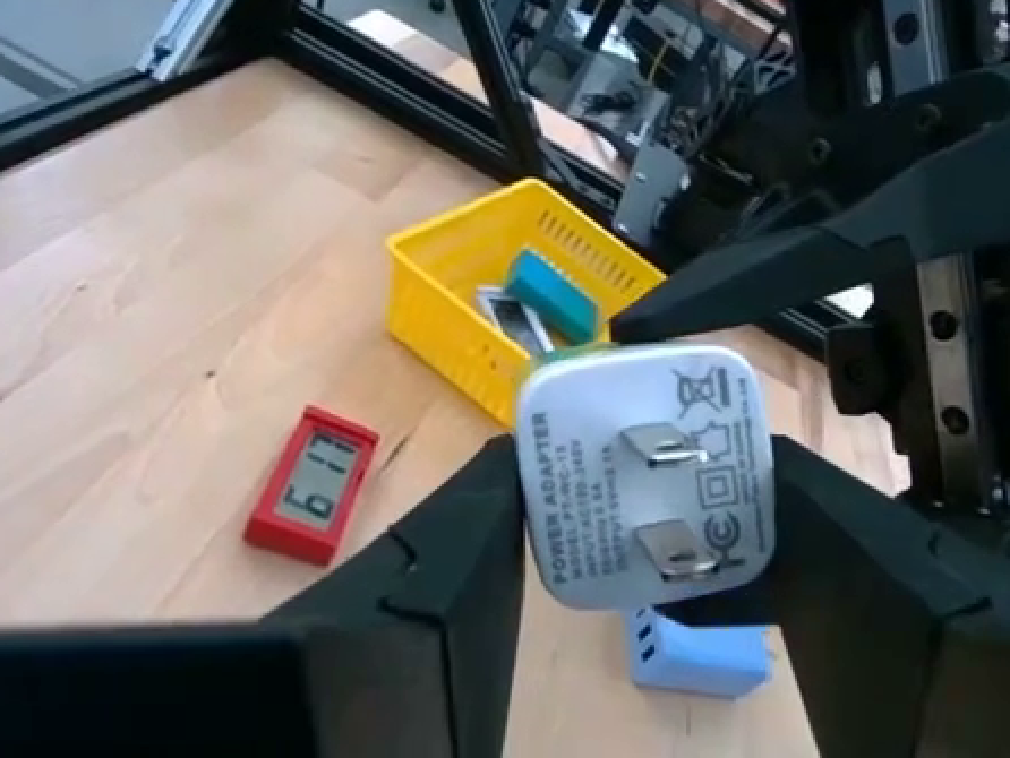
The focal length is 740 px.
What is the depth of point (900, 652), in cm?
6.6
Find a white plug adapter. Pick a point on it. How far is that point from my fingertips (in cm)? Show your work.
Where the fingertips would meet: pixel (651, 471), depth ≈ 10.9 cm
White plug adapter: pixel (642, 431), depth ≈ 9.4 cm
Ahead = object depth − fingertip depth = 9.4 − 10.9 = -1.5 cm
Right of the fingertips ≈ -0.3 cm
Down from the fingertips ≈ -0.8 cm
Distance = √(ahead² + right² + down²) = √((-1.5)² + (-0.3)² + (-0.8)²) = 1.7 cm
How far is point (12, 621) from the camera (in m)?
0.228
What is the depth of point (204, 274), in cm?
36.7
